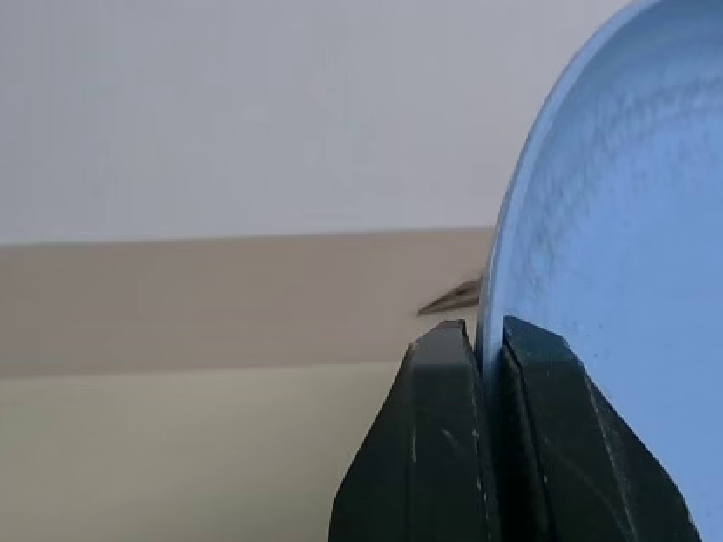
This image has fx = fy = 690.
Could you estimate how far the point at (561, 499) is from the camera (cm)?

6.2 centimetres.

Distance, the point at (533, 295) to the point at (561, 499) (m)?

0.056 metres.

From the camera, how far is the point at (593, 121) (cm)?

12.8 centimetres.

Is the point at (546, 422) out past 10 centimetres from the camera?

No.

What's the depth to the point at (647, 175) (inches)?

5.3 inches.

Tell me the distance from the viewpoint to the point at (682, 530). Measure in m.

0.060 metres.

